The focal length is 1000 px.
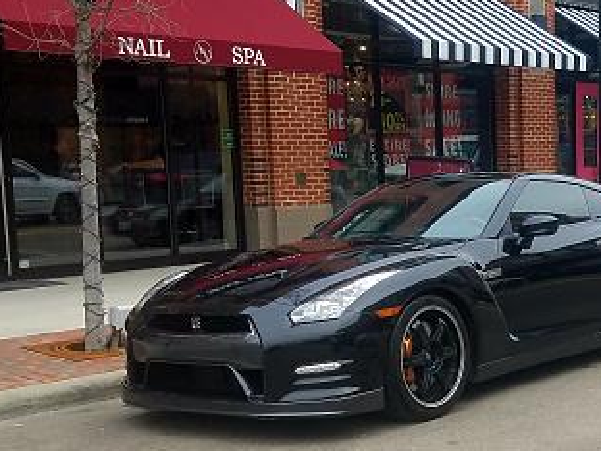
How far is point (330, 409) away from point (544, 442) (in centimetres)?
115

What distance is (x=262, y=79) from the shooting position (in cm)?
1270

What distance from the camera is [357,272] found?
568cm

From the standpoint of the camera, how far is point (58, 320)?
29.6 ft

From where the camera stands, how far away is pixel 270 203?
12.9m

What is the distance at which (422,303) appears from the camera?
5709mm

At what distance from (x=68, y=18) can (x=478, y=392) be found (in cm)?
541

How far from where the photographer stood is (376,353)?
17.9 feet

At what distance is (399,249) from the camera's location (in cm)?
613

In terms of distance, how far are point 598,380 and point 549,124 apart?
10758mm

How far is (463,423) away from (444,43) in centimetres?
769

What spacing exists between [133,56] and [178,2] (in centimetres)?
139

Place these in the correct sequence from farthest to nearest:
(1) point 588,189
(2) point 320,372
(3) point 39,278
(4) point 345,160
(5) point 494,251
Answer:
(4) point 345,160 > (3) point 39,278 > (1) point 588,189 > (5) point 494,251 > (2) point 320,372

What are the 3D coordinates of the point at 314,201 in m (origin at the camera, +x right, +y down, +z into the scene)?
(0.20, -0.32, 13.29)

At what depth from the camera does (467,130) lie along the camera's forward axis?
16.2 m

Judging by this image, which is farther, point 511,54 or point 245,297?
point 511,54

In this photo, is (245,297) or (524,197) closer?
(245,297)

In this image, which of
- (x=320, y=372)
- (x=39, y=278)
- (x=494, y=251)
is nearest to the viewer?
(x=320, y=372)

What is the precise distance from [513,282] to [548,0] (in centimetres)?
1124

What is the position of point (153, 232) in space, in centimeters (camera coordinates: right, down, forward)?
(-179, 8, 1257)

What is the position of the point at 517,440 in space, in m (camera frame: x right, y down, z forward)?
(1.16, 1.16, 5.35)

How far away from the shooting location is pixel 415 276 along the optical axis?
5.72 metres
